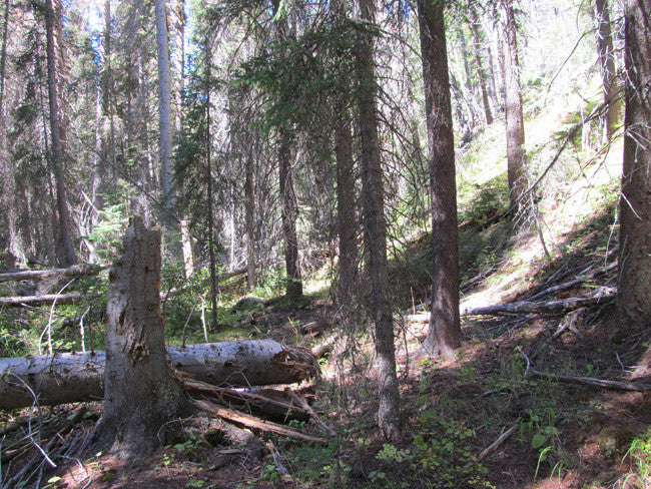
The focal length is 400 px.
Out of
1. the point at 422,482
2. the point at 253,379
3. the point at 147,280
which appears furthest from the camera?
the point at 253,379

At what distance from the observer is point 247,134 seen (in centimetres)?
485

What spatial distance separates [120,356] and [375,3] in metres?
4.88

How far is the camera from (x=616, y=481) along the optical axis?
3.09 m

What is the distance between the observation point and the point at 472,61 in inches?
1068

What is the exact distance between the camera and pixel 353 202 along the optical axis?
408cm

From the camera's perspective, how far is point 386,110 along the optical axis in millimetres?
6312

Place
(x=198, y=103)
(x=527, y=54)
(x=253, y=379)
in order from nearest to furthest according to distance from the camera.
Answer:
(x=253, y=379) < (x=198, y=103) < (x=527, y=54)

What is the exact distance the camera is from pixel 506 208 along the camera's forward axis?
35.1 ft

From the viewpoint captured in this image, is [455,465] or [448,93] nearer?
[455,465]

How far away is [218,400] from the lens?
4.86m

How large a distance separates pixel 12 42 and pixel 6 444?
80.8 feet

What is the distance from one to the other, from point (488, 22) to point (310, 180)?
893 cm

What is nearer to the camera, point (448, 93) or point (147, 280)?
point (147, 280)

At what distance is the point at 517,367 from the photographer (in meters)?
5.04

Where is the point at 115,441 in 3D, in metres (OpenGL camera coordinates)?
(-2.09, -1.96, -3.95)

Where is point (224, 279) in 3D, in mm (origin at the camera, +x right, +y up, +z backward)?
(-3720, -1277, -14633)

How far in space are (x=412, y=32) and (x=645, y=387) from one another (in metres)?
5.73

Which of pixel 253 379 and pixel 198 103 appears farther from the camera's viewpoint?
pixel 198 103

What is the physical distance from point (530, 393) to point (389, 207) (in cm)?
262

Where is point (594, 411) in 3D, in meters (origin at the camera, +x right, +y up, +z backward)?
(2.59, -1.61, -3.82)

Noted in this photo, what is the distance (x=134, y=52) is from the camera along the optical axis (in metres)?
23.0

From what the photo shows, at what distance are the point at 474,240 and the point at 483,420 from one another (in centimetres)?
669
